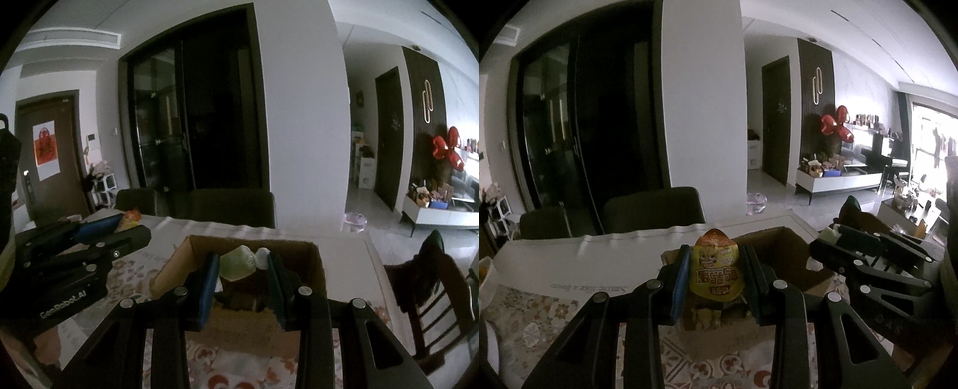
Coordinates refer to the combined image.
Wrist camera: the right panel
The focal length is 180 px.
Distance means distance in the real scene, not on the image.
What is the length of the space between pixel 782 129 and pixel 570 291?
3031mm

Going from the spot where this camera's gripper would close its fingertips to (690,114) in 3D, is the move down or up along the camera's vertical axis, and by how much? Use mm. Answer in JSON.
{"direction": "up", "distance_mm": 635}

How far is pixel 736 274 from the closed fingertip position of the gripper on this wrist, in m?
0.031

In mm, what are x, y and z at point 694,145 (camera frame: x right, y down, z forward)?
(-154, -401, 1228)

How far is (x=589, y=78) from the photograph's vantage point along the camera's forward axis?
0.911 meters

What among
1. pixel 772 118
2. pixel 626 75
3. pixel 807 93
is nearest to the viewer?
pixel 626 75

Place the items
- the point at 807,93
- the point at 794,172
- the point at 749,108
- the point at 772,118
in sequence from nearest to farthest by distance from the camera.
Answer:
1. the point at 807,93
2. the point at 794,172
3. the point at 772,118
4. the point at 749,108

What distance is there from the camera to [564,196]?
123.5 centimetres

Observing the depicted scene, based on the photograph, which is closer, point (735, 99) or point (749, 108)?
point (735, 99)

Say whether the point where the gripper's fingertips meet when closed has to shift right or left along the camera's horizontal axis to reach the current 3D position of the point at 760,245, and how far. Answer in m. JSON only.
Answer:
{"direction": "right", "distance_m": 0.081}

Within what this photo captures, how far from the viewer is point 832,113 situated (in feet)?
6.749

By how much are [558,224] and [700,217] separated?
0.587 metres

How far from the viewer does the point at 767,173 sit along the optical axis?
3315 millimetres

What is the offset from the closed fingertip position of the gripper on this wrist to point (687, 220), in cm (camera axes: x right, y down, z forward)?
(-9.9, 2.7, 51.0)

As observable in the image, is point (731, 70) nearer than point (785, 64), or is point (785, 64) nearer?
point (731, 70)

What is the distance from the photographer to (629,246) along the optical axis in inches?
20.14

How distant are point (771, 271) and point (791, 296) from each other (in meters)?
0.022

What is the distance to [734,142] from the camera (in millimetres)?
1286

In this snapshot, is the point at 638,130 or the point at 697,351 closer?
the point at 697,351

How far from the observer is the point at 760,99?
3.012 meters

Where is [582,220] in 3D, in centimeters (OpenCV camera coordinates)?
(-123.3, 16.1, 136.7)

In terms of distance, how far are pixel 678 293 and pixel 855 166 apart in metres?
3.380

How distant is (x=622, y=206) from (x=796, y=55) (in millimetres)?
2671

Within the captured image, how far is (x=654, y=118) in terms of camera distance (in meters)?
1.117

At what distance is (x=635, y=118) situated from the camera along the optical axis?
1194mm

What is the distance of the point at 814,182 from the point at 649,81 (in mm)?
2021

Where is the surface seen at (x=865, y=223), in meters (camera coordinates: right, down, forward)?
(0.530, 0.070, 0.491)
